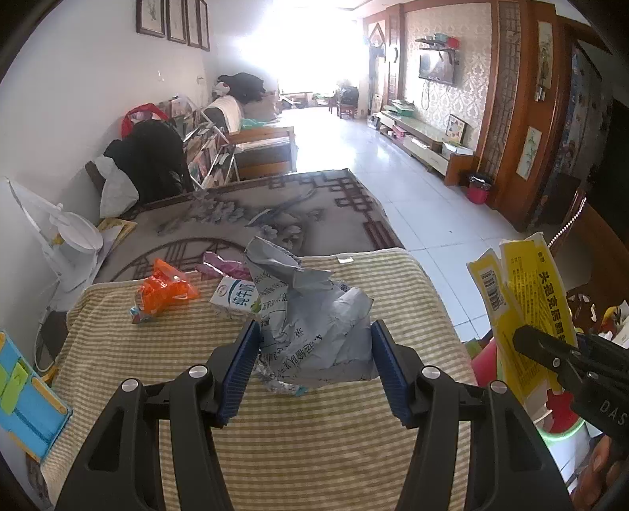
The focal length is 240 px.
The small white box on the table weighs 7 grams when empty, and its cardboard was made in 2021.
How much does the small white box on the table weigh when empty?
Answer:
It weighs 7 grams.
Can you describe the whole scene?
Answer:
A black gripper reaches over a table covered with a checked cloth, where several crumpled wrappers and a small box lie. A second black gripper on the right holds a yellow packet over a bin. Behind the table is a bright living room with white floor tiles, a wall-mounted TV and a low TV stand.
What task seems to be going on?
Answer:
Wrappers and packets are being cleared off the table and thrown into a bin.
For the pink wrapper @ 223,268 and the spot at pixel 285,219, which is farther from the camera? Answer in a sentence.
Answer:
The more distant is the spot at pixel 285,219.
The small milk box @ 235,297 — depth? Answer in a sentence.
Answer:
The depth is 32.7 cm.
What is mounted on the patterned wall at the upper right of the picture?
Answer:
It is a flat-screen television.
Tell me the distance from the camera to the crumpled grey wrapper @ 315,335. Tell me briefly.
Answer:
Depth: 9.4 cm.
